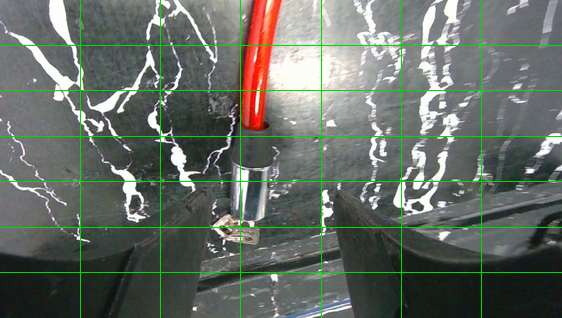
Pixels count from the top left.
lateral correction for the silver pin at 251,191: Left
